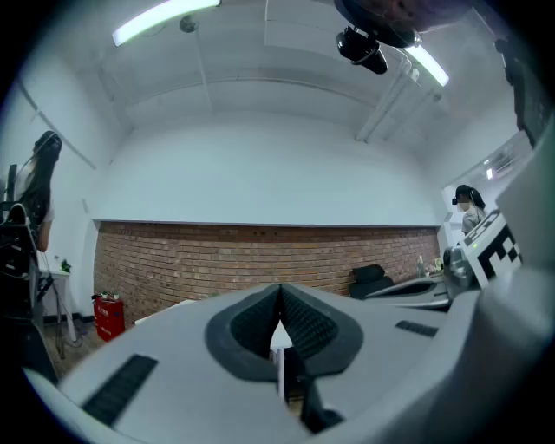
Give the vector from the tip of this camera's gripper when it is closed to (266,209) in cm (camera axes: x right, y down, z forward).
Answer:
(-10.5, -14.9, 99.0)

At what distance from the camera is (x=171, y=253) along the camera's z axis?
100.6 cm

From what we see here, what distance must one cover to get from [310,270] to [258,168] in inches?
42.45

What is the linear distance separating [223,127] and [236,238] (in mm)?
1410

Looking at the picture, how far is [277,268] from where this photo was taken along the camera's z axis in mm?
1090

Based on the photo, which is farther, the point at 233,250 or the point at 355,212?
the point at 355,212

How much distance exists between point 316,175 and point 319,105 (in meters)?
1.211

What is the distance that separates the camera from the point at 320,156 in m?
1.387

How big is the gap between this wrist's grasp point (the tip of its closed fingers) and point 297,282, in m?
1.086

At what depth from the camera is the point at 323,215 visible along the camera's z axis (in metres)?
1.146

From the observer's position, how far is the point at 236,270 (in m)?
1.044

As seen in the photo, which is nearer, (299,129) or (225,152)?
(225,152)

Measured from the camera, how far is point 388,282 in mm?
950

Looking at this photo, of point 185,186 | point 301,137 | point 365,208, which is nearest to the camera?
point 185,186

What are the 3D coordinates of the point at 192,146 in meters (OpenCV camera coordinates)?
(-0.981, -0.853, 1.236)

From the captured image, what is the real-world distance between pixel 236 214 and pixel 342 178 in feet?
3.857

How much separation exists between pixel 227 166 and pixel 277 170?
0.503 metres

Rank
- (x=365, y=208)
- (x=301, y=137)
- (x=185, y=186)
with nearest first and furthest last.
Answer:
(x=185, y=186), (x=365, y=208), (x=301, y=137)

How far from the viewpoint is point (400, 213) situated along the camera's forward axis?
129.2 centimetres

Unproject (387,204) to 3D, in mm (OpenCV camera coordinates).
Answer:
(1314, -199, 1302)

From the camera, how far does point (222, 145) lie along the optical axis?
1.278 metres

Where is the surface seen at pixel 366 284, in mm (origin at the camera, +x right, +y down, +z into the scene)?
(784, 564, 967)

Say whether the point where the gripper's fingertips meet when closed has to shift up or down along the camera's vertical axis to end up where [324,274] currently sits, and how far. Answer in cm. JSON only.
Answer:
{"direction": "down", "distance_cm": 44.2}

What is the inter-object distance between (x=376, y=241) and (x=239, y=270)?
148.8cm

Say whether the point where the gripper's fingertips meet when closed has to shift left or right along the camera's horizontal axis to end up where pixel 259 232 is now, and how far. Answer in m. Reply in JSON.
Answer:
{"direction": "left", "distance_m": 0.174}

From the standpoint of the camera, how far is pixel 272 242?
45.61 inches
